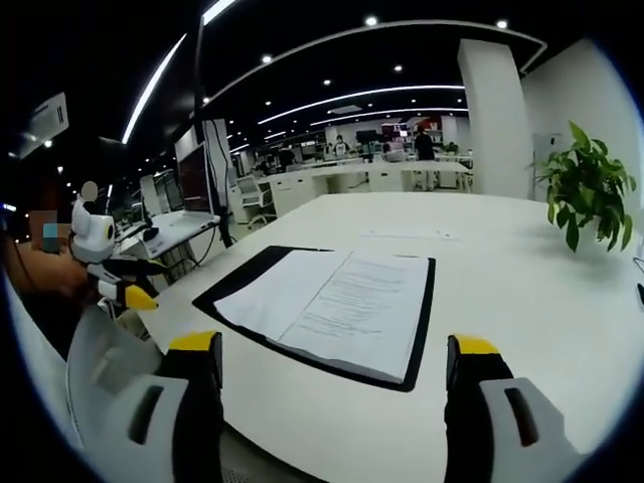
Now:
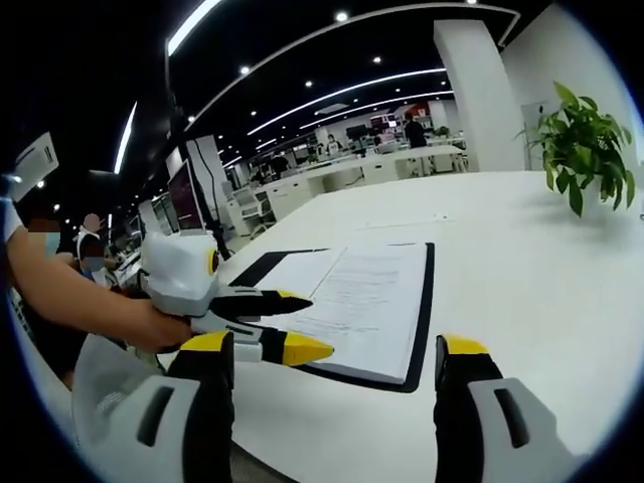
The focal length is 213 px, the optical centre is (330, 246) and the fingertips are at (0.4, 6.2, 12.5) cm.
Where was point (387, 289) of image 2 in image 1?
[391, 296]
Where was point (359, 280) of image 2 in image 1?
[364, 285]
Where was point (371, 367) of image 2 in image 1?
[374, 366]
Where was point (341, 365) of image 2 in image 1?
[346, 361]
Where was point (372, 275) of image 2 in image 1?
[377, 281]
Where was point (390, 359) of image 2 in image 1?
[391, 360]
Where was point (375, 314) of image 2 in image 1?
[379, 318]
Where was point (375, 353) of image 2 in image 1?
[378, 354]
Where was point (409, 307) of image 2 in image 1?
[409, 315]
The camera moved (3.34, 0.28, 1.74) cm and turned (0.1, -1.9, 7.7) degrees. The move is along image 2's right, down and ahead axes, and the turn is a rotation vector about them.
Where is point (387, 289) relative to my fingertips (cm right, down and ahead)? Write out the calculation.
Same point in image 1: (391, 296)
Lens distortion: small
With the camera's turn undone = (391, 296) rotated by (-0.1, 1.9, -7.7) degrees = (405, 288)
Parallax in x = 405 - 387 = 18 px
Pixels from centre = 405 - 330 = 75 px
Depth = (focal length · move right - pixels from centre · move ahead) / parallax = (213 · 3.34 - 75 · 1.74) / 18 = (711.42 - 130.5) / 18 = 580.92 / 18 = 32.3 cm
Right of the camera ≈ 9.0 cm
Down from the camera ≈ 6.8 cm
From the fingertips = (right, down, depth) - fingertips = (9.0, 6.8, 32.3) - (0.4, 6.2, 12.5) = (8.6, 0.6, 19.8) cm
If I closed now, would that point be between the fingertips? no
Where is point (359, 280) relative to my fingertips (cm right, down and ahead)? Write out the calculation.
Same point in image 1: (364, 285)
Lens distortion: small
With the camera's turn undone = (364, 285) rotated by (-0.1, 1.9, -7.7) degrees = (376, 280)
Parallax in x = 376 - 359 = 17 px
Pixels from centre = 376 - 330 = 46 px
Depth = (focal length · move right - pixels from centre · move ahead) / parallax = (213 · 3.34 - 46 · 1.74) / 17 = (711.42 - 80.04) / 17 = 631.38 / 17 = 37.1 cm
Right of the camera = (x - centre x) · depth / focal length = (359 - 330) · 37.1 / 213 = 5.1 cm
Down from the camera = (y - centre y) · depth / focal length = (280 - 246) · 37.1 / 213 = 5.9 cm
From the fingertips = (right, down, depth) - fingertips = (5.1, 5.9, 37.1) - (0.4, 6.2, 12.5) = (4.7, -0.3, 24.6) cm
If I closed now, would that point be between the fingertips? no
